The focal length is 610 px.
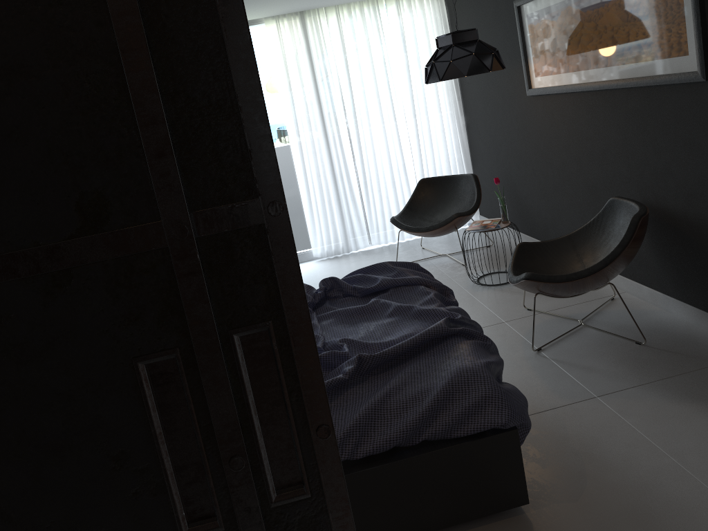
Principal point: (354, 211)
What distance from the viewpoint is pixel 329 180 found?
6.31 metres

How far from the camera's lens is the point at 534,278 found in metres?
3.32

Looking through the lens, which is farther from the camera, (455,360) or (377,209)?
(377,209)

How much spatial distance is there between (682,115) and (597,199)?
109 centimetres

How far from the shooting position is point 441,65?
4279 millimetres

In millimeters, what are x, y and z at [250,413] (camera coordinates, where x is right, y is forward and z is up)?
(-148, 874, -290)

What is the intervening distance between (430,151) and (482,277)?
1.93 meters

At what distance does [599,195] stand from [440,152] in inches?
98.9

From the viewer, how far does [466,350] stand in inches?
94.8

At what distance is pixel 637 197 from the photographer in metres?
3.68

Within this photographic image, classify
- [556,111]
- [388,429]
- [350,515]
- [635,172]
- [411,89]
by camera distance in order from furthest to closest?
1. [411,89]
2. [556,111]
3. [635,172]
4. [388,429]
5. [350,515]

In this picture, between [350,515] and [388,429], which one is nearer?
[350,515]

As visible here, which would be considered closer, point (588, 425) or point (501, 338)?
point (588, 425)

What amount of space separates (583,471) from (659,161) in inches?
72.7

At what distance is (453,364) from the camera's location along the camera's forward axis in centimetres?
230

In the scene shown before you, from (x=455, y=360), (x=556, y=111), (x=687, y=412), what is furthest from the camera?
(x=556, y=111)

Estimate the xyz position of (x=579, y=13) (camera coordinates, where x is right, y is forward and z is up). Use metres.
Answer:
(1.43, 3.86, 1.25)

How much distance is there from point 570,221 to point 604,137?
2.91ft

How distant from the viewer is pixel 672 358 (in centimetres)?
308

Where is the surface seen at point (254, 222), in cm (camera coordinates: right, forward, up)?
(-14, 84, -2)

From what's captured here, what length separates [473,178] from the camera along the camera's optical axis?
221 inches

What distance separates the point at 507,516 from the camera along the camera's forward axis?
2.21 metres

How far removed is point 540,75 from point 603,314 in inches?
72.6
